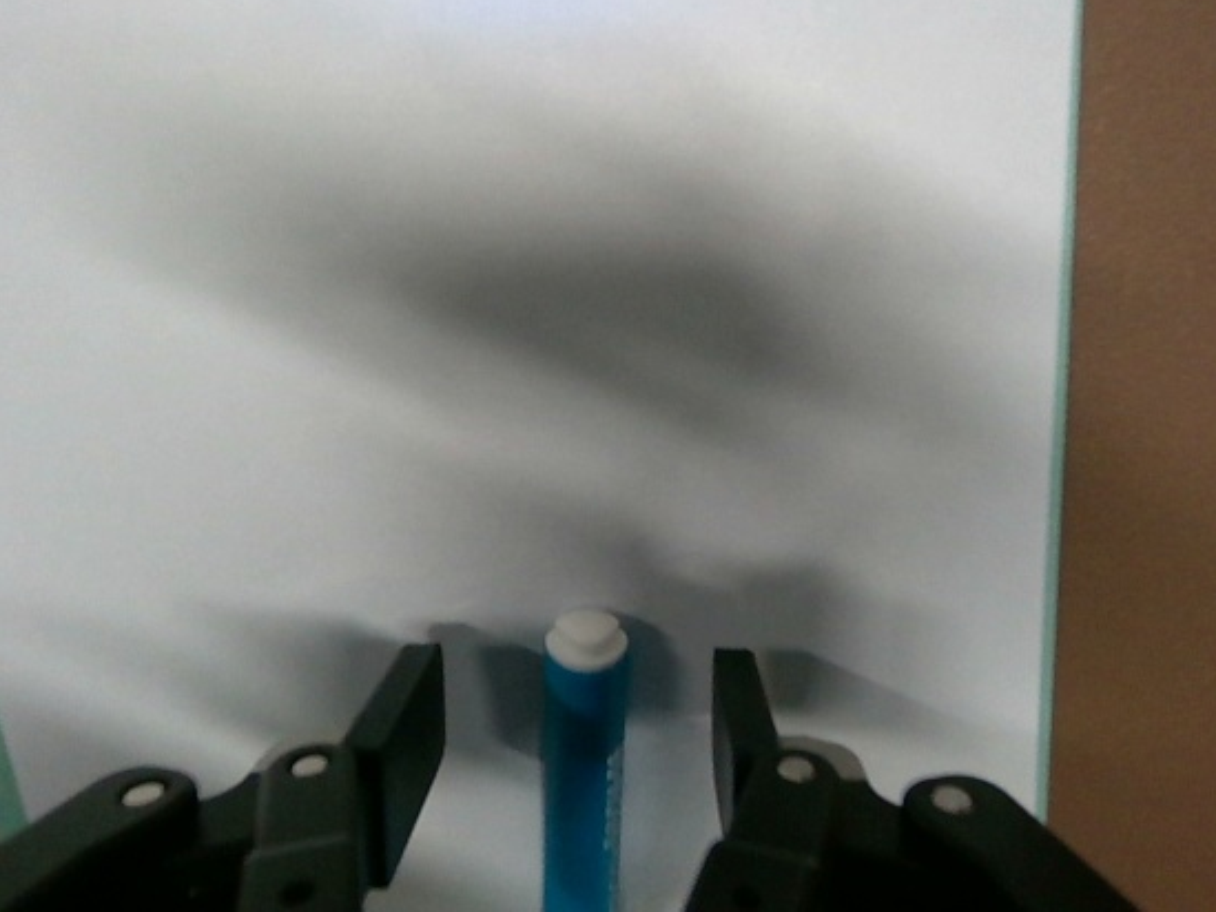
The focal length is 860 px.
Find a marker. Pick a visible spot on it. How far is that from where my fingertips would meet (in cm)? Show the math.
Where the fingertips would meet: pixel (582, 696), depth ≈ 16.4 cm
Marker: pixel (581, 780), depth ≈ 16.0 cm
Forward = object depth - fingertip depth = 16.0 - 16.4 = -0.4 cm
Right of the fingertips ≈ 0.0 cm
Down from the fingertips ≈ 1.5 cm
Total distance = √(forward² + right² + down²) = √((-0.4)² + 0.0² + 1.5²) = 1.6 cm
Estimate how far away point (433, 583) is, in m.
0.164
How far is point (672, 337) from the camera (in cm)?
15.1
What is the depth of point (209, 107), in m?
0.143
